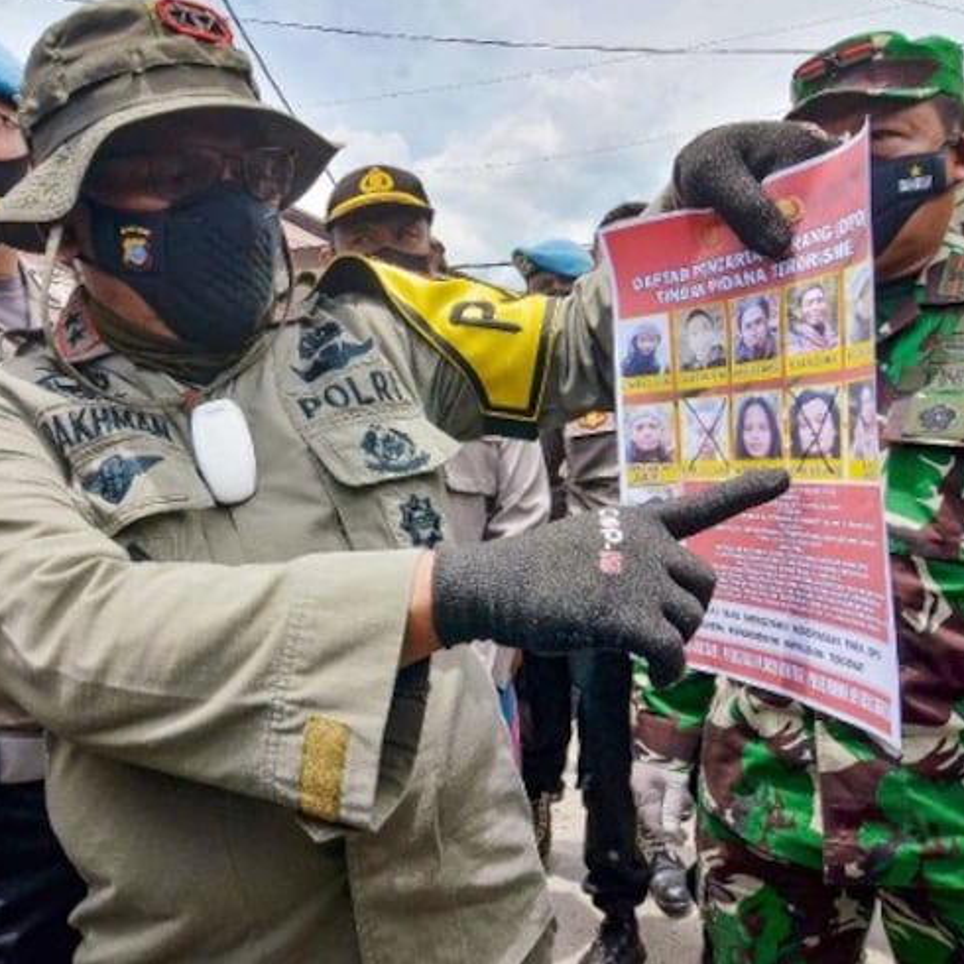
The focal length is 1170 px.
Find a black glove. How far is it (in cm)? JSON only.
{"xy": [595, 577], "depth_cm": 67.1}
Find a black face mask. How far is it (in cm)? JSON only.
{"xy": [195, 260], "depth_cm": 94.8}
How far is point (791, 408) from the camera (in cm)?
95.3
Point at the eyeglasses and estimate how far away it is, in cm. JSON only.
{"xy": [189, 174], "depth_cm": 96.7}
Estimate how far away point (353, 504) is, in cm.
90.7
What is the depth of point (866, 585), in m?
0.918
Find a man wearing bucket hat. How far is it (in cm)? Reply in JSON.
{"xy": [264, 534], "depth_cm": 89.1}
